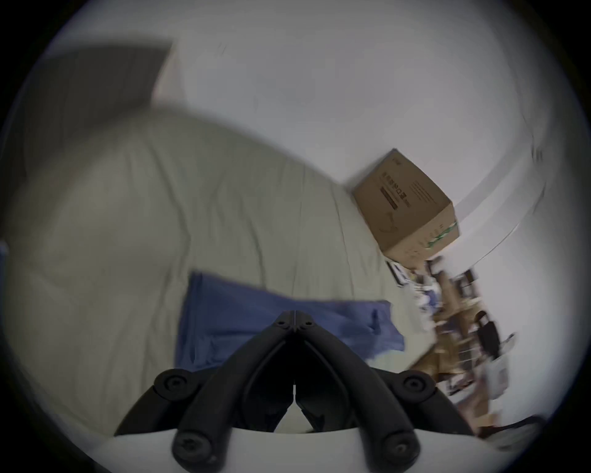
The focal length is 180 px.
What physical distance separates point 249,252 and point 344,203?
688 millimetres

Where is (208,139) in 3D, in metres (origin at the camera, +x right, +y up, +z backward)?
(-0.310, 0.346, -0.514)

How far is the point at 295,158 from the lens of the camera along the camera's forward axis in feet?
2.864

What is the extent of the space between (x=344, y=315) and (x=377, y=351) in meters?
0.186

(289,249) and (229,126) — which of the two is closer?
(289,249)

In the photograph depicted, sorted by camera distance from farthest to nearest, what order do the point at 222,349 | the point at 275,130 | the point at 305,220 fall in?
the point at 275,130 → the point at 305,220 → the point at 222,349

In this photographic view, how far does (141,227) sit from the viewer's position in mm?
229

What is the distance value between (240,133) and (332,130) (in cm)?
56.4

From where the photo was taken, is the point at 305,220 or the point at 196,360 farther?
the point at 305,220

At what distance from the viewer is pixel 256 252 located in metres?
0.363

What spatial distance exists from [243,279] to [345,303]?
0.284 meters

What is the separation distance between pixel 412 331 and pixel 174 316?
92.8 centimetres

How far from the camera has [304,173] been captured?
806mm

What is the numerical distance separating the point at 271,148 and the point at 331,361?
0.860 metres

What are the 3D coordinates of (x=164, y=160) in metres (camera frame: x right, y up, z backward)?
(-0.339, 0.197, -0.342)

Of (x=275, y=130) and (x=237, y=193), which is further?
(x=275, y=130)

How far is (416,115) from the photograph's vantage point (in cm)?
82.0

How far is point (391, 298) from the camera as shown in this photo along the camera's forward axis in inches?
25.56

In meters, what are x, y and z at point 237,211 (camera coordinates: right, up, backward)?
(-0.138, 0.059, -0.399)

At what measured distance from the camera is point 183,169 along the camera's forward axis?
367 millimetres

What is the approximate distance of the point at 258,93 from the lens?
0.707 meters

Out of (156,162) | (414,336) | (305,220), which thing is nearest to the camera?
(156,162)

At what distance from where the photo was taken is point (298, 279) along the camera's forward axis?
0.393 metres
